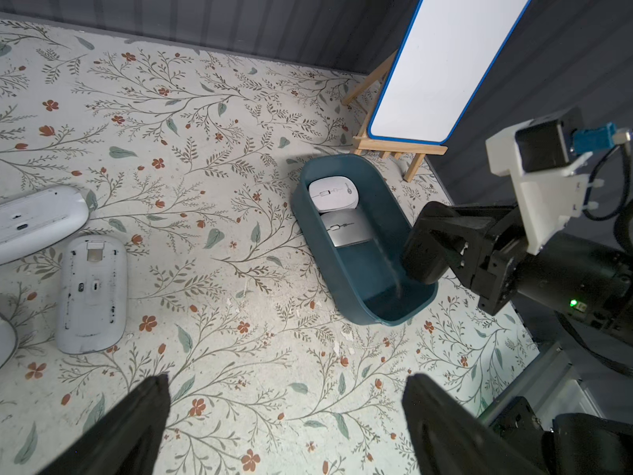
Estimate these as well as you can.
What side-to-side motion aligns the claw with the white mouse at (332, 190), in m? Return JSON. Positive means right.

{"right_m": 0.079}

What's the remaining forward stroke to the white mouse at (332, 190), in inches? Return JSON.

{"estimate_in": 13.8}

